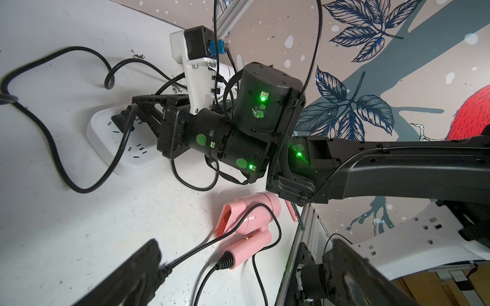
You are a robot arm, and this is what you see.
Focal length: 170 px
Input: Suppose someone at the camera is told the white power strip at (140,157) is rightward of the pink blow dryer at (254,227). Were they told the truth?
Output: No
Input: Picture this frame reflected across its vertical center line. On which side of the pink blow dryer at (254,227), left or right, does the white power strip at (140,157) land?
Output: Right
